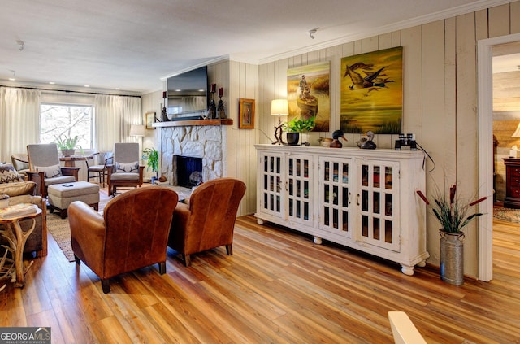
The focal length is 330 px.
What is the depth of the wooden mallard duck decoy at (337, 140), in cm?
377.5
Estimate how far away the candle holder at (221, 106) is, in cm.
485.2
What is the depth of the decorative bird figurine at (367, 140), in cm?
344.1
